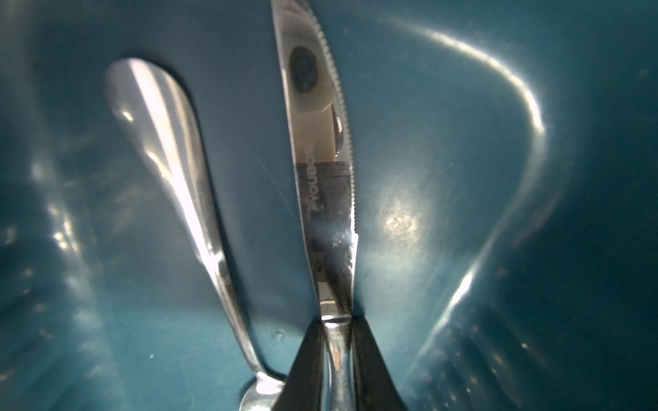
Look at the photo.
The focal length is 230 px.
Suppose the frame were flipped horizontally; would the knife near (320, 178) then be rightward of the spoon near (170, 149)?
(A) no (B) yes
(A)
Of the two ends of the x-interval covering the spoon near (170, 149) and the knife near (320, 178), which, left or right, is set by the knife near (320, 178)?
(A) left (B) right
(B)
